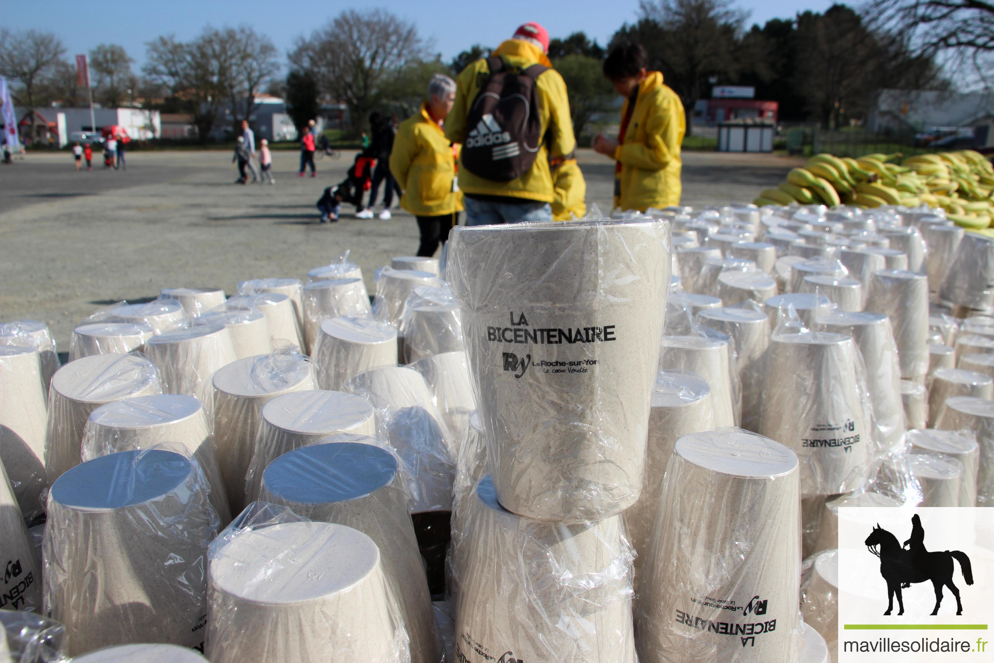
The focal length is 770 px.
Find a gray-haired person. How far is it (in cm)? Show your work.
Pixel: (429, 167)
Opposite edges: (429, 255), (431, 80)
Span in pixels = √((431 − 429)² + (255 − 80)²) = 175 px
Actual span ≈ 102.2 cm
Depth = focal length × actual span ÷ span in pixels = 770 × 102.2 ÷ 175 = 449.7 cm
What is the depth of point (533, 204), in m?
3.43
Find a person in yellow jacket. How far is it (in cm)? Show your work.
Pixel: (553, 124)
Opposite edges: (507, 222), (527, 23)
Span in pixels = √((527 − 507)² + (222 − 23)²) = 200 px
Actual span ≈ 88.0 cm
Depth = focal length × actual span ÷ span in pixels = 770 × 88.0 ÷ 200 = 338.8 cm
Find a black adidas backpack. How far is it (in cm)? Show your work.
Pixel: (503, 124)
Opposite edges: (492, 179), (514, 71)
Span in pixels = √((514 − 492)² + (179 − 71)²) = 110 px
Actual span ≈ 46.1 cm
Depth = focal length × actual span ÷ span in pixels = 770 × 46.1 ÷ 110 = 322.7 cm
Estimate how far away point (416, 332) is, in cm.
228.2
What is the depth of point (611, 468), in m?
1.45
